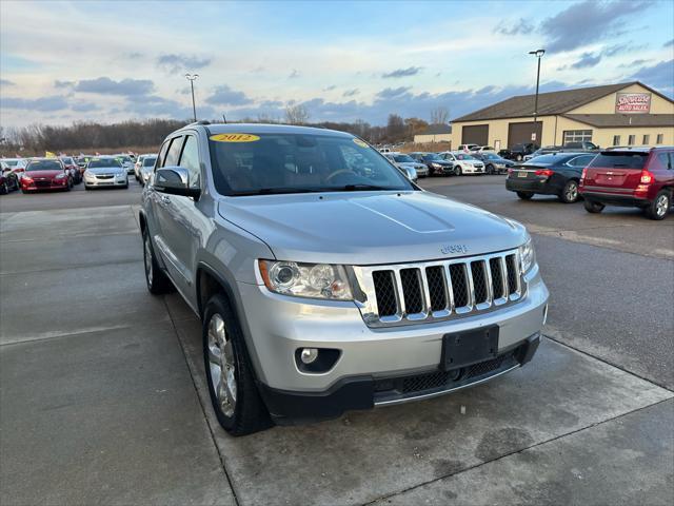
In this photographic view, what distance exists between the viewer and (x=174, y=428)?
296cm

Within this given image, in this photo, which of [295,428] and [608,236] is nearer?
[295,428]

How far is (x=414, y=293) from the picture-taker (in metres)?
2.38

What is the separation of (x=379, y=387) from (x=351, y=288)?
525 mm

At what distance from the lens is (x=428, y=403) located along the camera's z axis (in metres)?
3.27

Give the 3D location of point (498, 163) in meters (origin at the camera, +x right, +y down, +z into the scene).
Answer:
(11.02, -6.07, 32.75)

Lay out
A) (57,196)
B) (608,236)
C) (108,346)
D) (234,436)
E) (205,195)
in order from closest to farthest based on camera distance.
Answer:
1. (234,436)
2. (205,195)
3. (108,346)
4. (608,236)
5. (57,196)

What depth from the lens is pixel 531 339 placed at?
2.81 m

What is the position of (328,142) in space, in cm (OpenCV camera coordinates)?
(-8, -95, 416)

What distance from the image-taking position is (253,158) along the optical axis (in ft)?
12.0

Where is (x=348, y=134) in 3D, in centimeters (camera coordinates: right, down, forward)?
(11, -114, 462)

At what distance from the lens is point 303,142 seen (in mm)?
4016

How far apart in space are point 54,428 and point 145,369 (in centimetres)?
85

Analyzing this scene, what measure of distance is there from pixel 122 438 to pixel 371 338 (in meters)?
1.72

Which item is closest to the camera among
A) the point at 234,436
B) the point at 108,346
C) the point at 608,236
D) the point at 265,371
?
the point at 265,371

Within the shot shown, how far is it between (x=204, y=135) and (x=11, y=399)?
234cm

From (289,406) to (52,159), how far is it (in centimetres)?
2665

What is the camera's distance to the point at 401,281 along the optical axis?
92.8 inches

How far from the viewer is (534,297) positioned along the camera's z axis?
2.86 meters

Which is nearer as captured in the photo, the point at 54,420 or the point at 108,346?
the point at 54,420

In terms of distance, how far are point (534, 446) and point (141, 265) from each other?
6.28m

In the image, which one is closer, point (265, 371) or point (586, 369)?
point (265, 371)

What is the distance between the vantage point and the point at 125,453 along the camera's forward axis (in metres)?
2.71
